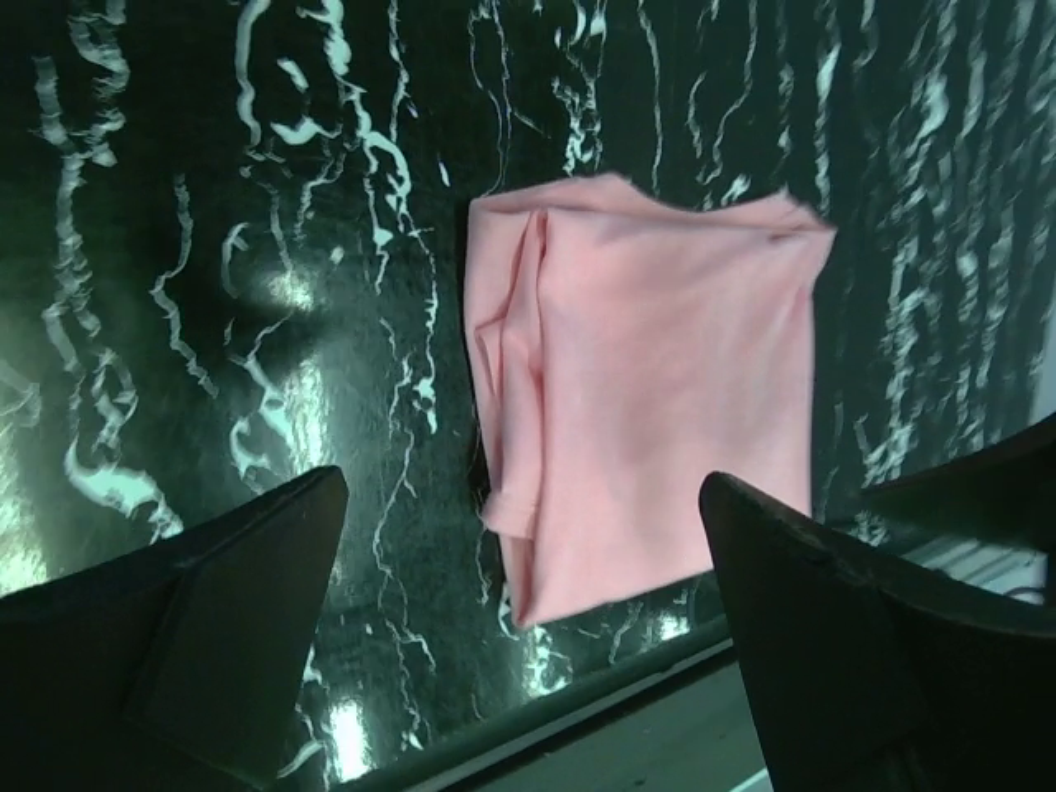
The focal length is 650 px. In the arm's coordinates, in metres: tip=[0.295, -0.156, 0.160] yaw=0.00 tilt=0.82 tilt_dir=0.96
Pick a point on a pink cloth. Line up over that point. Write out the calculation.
Pink cloth: at (639, 330)
Where the gripper would land: (336, 378)
Error right in the image ≈ 0.142 m
Error up in the image ≈ 0.017 m
Image right, in the arm's axes = (cos(yaw), sin(yaw)) = (cos(0.00), sin(0.00)) = (1.000, 0.000)
Image up, in the arm's axes = (-sin(yaw), cos(yaw)) = (0.000, 1.000)
Move = error right * image right + error up * image up = 0.142 * (1.000, 0.000) + 0.017 * (0.000, 1.000) = (0.142, 0.017) m
Target = tip + move = (0.295, -0.156) + (0.142, 0.017) = (0.437, -0.139) m
Length of the move = sqrt(0.142^2 + 0.017^2) = 0.143 m
Lined up already (within 0.02 m)? 0.143 >= 0.02, so no
